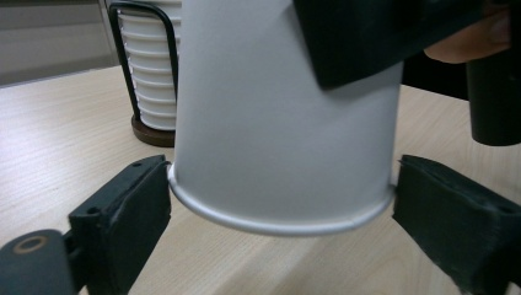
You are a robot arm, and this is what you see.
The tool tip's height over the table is 3 in.
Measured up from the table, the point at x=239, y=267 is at 0 in.
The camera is 6 in above the table.
